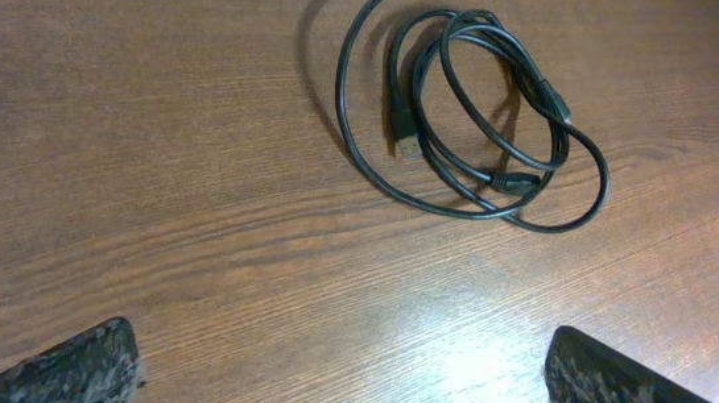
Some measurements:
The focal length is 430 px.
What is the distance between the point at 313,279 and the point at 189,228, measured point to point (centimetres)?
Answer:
7.3
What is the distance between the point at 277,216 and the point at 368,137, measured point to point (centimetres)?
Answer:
8.1
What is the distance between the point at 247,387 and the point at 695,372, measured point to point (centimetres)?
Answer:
40.0
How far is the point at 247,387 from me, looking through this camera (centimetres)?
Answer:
21.9
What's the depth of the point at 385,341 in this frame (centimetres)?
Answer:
25.8
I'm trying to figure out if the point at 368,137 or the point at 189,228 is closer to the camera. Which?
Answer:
point at 189,228
